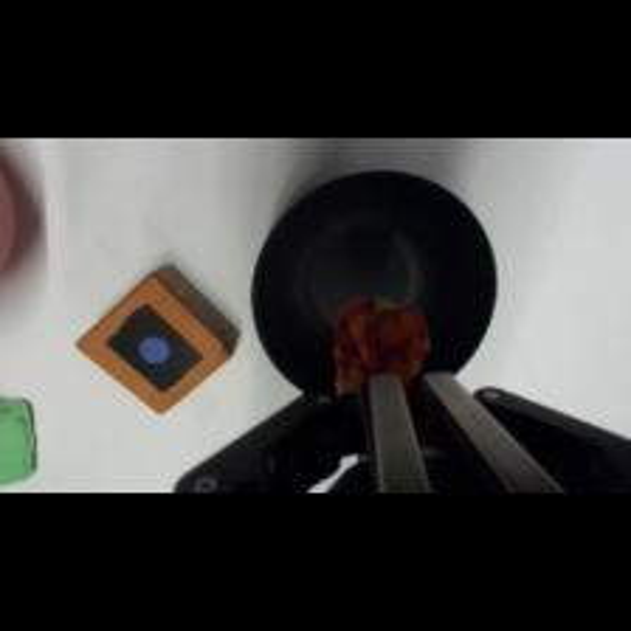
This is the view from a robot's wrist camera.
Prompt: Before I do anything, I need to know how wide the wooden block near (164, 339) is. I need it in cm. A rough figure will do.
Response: Maybe 9 centimetres.

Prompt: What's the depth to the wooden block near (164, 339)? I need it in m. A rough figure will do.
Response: 0.27 metres or so.

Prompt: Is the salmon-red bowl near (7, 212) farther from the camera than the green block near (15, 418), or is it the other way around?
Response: It would be the green block.

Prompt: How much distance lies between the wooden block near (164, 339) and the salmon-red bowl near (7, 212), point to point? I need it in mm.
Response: Looks like 136 millimetres.

